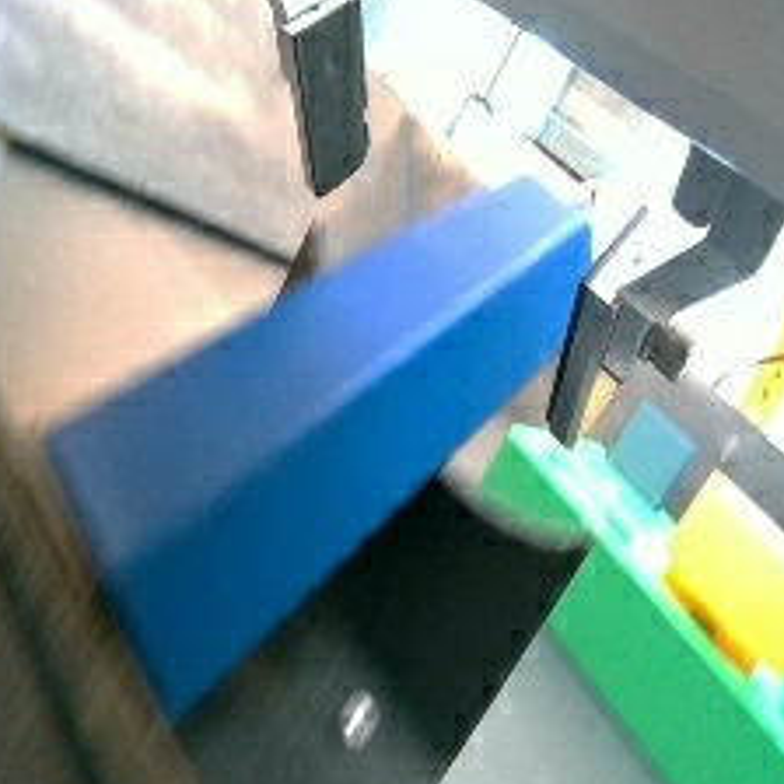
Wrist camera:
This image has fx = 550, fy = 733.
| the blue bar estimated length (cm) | 14.1 |
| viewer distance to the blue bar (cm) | 9.2 |
